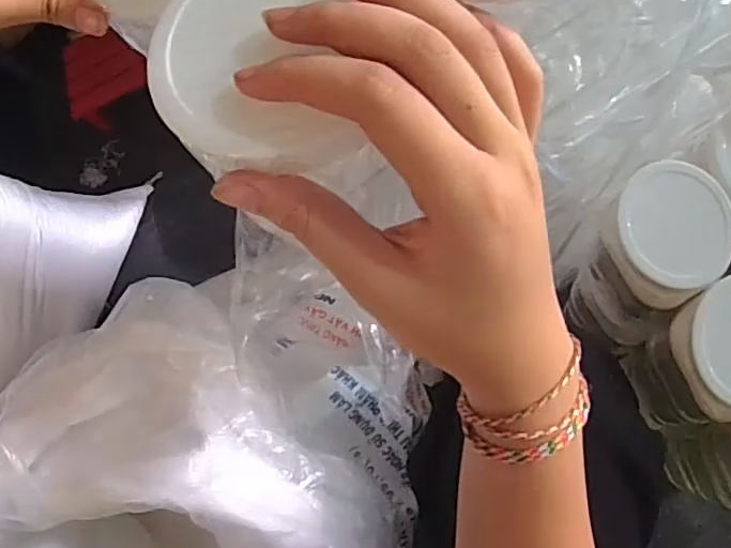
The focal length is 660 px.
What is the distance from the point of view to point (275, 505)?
0.371 meters

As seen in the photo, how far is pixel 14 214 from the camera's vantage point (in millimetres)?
760

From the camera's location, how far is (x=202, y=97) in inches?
8.31

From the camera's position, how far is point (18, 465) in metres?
0.376

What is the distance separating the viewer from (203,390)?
40.9cm

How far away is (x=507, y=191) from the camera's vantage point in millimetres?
196

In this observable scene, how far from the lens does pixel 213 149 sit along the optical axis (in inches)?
8.22

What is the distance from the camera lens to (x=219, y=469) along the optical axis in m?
0.370

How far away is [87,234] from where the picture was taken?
35.55 inches
